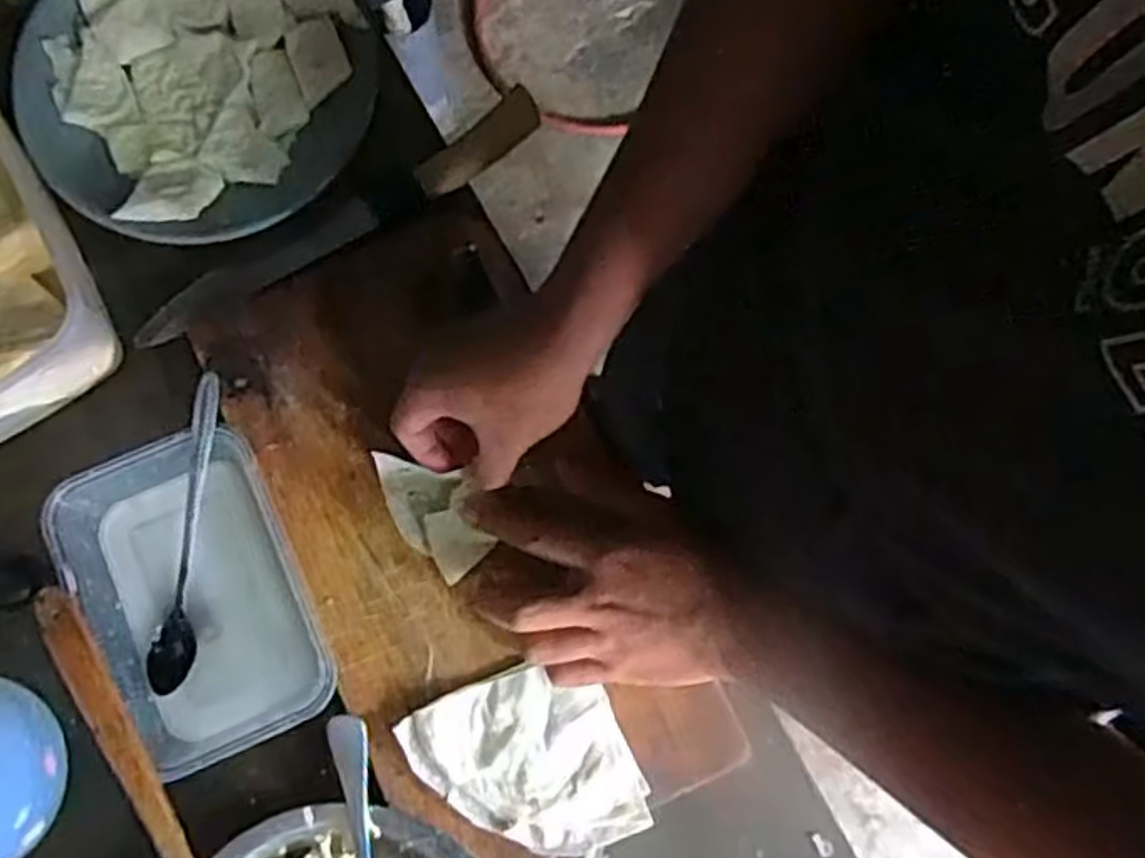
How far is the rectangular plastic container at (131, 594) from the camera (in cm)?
53.0
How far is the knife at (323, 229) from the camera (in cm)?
58.5
